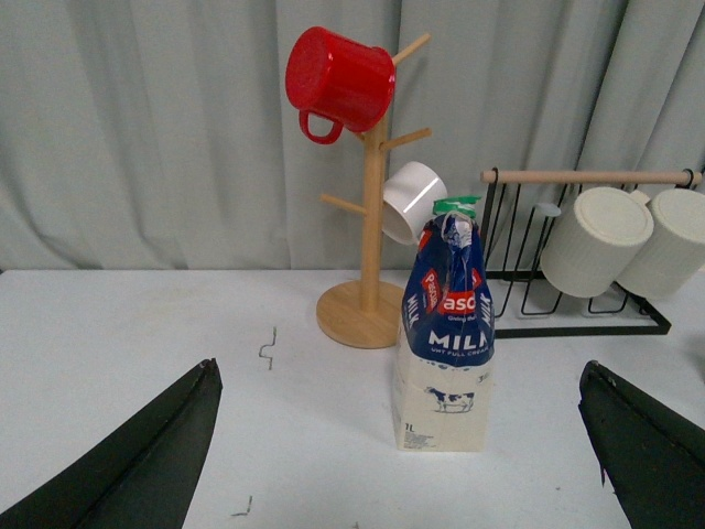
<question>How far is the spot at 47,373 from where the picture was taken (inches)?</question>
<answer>Depth: 17.7 inches.</answer>
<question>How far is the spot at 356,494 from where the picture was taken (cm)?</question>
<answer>Looks like 34.6 centimetres.</answer>
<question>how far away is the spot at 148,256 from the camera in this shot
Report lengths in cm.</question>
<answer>Its depth is about 60.4 centimetres.</answer>
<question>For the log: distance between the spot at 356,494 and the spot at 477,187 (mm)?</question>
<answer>Roughly 383 millimetres.</answer>
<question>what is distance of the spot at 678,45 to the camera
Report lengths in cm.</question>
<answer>Looks like 45.8 centimetres.</answer>
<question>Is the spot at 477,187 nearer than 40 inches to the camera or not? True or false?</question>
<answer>True</answer>
